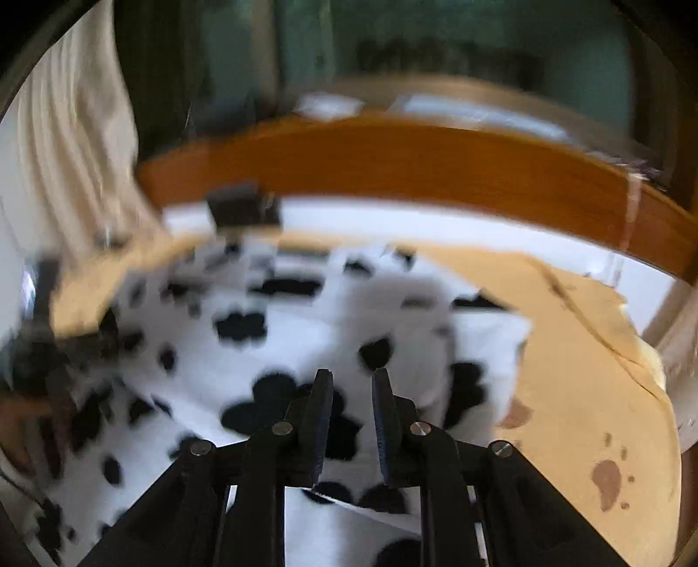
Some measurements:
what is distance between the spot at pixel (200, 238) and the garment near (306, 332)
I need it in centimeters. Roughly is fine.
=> 33cm
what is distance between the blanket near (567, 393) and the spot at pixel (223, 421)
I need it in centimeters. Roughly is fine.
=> 25cm
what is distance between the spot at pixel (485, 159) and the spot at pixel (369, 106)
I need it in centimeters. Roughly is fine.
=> 18cm
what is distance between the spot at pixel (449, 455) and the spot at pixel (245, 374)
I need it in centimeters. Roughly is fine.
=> 14cm
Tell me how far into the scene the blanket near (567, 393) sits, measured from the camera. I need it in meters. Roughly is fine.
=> 0.16m
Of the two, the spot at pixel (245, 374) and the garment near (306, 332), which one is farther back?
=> the garment near (306, 332)
